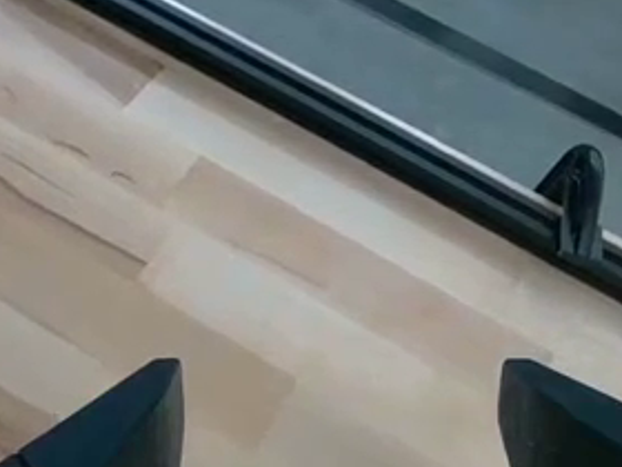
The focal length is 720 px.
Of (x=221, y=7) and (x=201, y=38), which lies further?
(x=221, y=7)

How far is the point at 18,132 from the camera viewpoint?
399mm

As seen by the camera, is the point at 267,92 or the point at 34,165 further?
the point at 267,92

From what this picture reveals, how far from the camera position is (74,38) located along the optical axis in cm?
44.0

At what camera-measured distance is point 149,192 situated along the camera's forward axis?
15.52 inches

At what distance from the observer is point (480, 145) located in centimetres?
163.4

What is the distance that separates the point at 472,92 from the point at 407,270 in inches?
55.22

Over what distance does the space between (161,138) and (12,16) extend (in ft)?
0.415

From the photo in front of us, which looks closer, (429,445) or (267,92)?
(429,445)

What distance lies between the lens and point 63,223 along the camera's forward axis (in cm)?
37.5

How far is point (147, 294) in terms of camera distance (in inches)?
14.31

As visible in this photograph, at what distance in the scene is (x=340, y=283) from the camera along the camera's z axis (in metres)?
0.388

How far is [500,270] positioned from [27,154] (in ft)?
0.883

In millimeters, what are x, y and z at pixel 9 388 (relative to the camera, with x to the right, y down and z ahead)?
(-138, 71, 326)

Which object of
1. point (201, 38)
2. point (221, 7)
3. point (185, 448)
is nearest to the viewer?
point (185, 448)

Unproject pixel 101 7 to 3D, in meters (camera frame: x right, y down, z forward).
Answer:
(-0.130, -0.139, 0.450)

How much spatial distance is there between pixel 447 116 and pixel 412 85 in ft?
0.373

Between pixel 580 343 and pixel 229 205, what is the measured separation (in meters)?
0.206

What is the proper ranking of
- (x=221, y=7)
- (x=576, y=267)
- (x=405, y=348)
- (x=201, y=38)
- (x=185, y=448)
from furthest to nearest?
(x=221, y=7) > (x=201, y=38) > (x=576, y=267) > (x=405, y=348) > (x=185, y=448)

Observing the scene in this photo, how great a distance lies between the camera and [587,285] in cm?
41.6

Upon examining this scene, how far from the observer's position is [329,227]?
40.4 cm

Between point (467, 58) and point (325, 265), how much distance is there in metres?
1.498

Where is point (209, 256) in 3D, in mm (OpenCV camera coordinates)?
(-53, 12, 381)
